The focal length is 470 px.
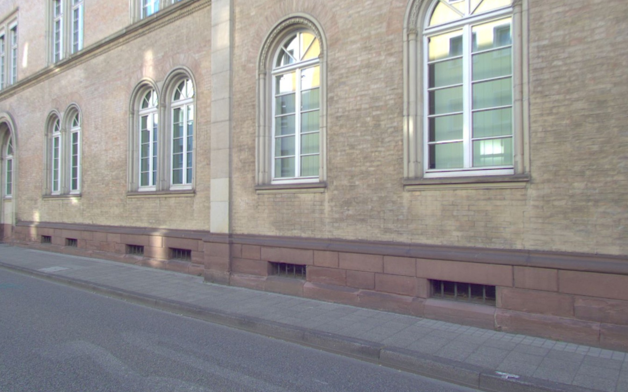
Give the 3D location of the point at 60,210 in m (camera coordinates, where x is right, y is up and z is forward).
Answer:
(-7.98, -0.46, 13.88)

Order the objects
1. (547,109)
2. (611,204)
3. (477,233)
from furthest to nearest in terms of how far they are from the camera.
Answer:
(477,233) → (547,109) → (611,204)

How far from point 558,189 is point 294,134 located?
13.5 feet

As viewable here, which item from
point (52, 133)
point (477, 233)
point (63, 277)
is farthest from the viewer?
point (52, 133)

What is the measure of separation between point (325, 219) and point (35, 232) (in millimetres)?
12065

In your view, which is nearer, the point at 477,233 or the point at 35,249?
the point at 477,233

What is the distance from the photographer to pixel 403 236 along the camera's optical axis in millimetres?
6726

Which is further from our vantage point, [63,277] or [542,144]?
[63,277]

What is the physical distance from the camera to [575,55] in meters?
5.54

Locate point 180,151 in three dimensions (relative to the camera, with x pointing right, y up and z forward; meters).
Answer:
(-3.28, 1.05, 11.13)

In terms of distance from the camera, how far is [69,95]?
1370cm

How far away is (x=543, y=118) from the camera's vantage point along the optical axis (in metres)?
5.71

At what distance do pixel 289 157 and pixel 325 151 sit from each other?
986mm

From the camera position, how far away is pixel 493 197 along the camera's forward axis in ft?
19.7

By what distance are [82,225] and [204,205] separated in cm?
554

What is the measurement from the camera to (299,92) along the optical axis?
8112 mm

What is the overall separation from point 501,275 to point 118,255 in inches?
362

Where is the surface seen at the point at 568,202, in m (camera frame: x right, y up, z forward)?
(2.77, -0.07, 5.56)

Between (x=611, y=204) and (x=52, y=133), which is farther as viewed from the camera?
(x=52, y=133)

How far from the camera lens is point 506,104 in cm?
615

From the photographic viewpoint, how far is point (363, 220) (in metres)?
7.08

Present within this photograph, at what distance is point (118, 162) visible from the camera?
38.7 ft

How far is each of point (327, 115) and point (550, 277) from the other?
3702 mm
